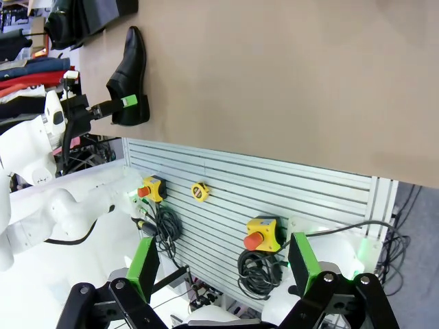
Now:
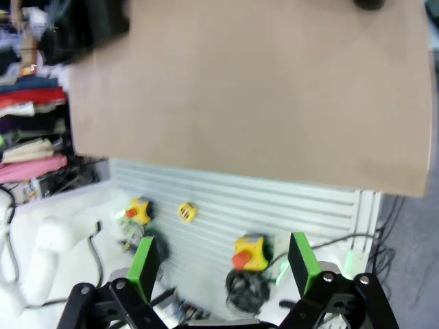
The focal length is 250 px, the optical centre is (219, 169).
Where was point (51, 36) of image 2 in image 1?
[57, 21]
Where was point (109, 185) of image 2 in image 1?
[122, 163]
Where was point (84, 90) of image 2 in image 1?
[94, 70]
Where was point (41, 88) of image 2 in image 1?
[52, 70]
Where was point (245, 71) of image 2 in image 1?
[259, 49]
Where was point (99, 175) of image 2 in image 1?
[113, 154]
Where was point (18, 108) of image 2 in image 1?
[29, 90]
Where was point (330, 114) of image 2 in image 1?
[349, 97]
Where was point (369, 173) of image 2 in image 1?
[387, 161]
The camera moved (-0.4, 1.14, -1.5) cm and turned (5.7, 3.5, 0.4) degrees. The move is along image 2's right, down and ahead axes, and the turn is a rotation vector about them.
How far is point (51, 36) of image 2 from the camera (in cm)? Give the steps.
Same point in image 1: (57, 21)
Lens distortion: too large to triangulate
Estimated depth ≈ 62.5 cm
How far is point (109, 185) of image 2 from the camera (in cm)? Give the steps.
Same point in image 1: (122, 163)
Lens distortion: too large to triangulate
Estimated depth ≈ 212.9 cm
